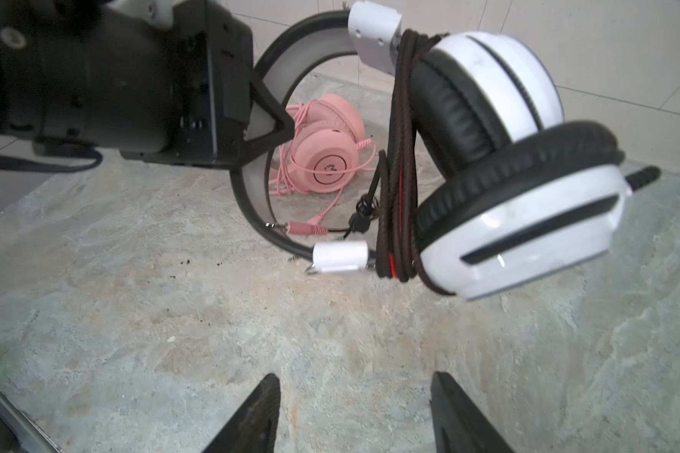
Which side would I find the pink headphones near 326,152 on relative to my fingers, left or right? left
Tool tip moves 600 mm along its heading. Still short of the pink headphones near 326,152 afterwards? (yes/no) No.
What lateral and vertical jog brings the TCP onto the line toward the white-and-black headphones near 498,152 (millimetres)? Number only. Use signs: + is right and down. [57, -71]
After going 19 mm forward, am I still short of the white-and-black headphones near 498,152? (yes/no) Yes.
To aim the TCP right at the pink headphones near 326,152, is that up or down in the image? up
